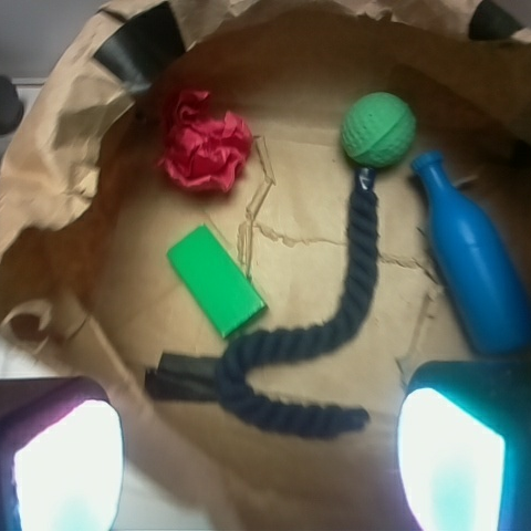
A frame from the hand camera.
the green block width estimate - 2.9 centimetres
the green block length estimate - 6.0 centimetres
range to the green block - 19.7 centimetres
